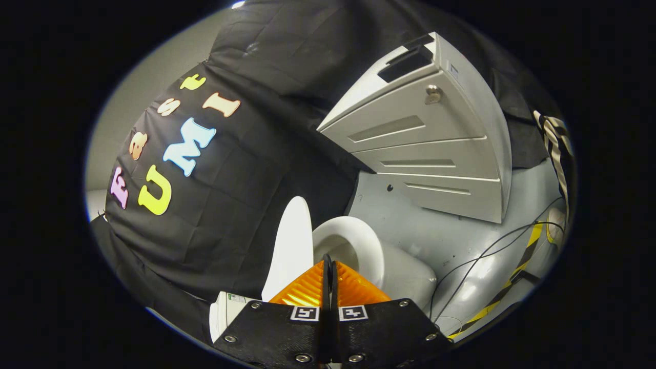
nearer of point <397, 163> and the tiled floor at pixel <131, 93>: Can't see any tiled floor
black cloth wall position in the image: <231, 215>
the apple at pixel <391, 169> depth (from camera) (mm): No apple visible
